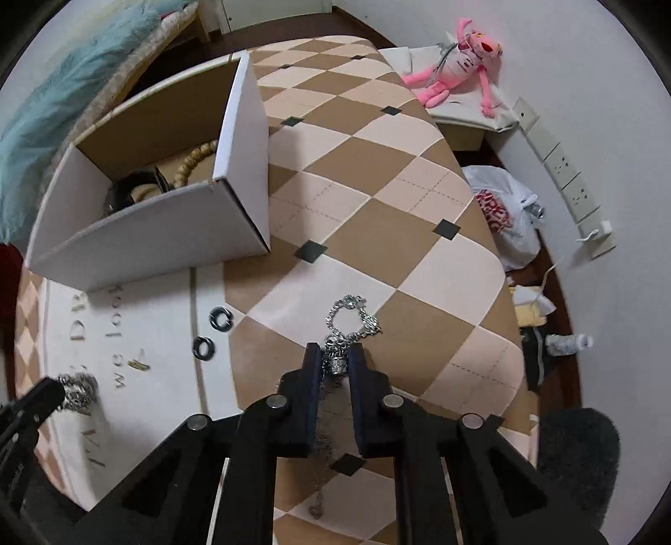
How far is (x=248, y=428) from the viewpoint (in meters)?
0.065

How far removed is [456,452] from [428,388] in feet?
0.209

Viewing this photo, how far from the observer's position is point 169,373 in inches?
5.08

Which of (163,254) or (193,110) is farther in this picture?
(193,110)

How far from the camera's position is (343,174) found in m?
0.161

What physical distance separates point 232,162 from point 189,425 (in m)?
0.094

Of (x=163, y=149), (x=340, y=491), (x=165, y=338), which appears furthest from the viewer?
(x=163, y=149)

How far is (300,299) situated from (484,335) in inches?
4.20

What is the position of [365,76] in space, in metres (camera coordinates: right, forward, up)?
(0.032, 0.199, 0.213)

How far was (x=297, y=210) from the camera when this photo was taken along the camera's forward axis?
15.4 centimetres

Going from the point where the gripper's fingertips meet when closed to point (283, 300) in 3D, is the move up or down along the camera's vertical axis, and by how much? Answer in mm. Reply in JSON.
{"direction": "up", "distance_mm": 28}

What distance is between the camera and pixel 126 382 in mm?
127

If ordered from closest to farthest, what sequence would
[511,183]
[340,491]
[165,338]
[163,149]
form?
1. [340,491]
2. [165,338]
3. [163,149]
4. [511,183]

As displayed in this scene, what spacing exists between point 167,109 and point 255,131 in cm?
8.9

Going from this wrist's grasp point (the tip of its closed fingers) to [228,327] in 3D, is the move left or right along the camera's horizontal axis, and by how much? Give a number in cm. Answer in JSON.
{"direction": "left", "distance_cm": 6.0}

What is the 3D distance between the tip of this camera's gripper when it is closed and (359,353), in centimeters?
2.1

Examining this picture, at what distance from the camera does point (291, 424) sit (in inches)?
2.80

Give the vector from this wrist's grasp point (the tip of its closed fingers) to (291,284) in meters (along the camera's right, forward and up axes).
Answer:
(-0.024, 0.012, 0.037)

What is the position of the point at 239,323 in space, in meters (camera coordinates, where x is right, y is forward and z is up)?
(-0.052, 0.137, -0.021)

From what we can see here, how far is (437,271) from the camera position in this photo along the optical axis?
0.140 metres

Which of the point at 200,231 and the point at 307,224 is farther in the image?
the point at 307,224

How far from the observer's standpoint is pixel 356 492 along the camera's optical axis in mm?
108

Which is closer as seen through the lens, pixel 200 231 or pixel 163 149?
pixel 200 231

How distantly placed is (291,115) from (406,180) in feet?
0.375

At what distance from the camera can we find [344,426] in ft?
0.393

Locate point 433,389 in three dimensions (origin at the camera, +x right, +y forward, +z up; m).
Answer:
(0.054, 0.123, -0.056)

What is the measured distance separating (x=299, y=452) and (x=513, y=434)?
0.136 m
